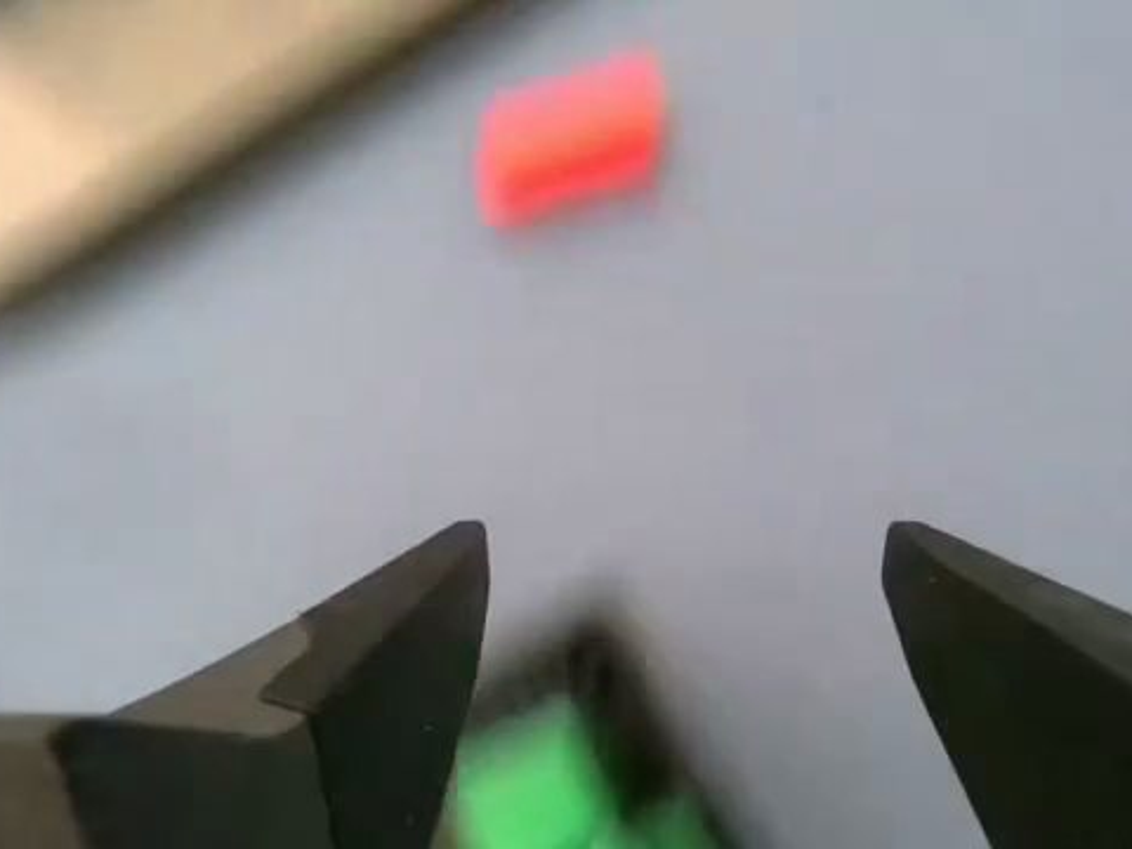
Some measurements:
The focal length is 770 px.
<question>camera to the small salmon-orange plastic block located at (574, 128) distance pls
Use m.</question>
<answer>0.273</answer>
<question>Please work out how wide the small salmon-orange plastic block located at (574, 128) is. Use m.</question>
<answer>0.073</answer>
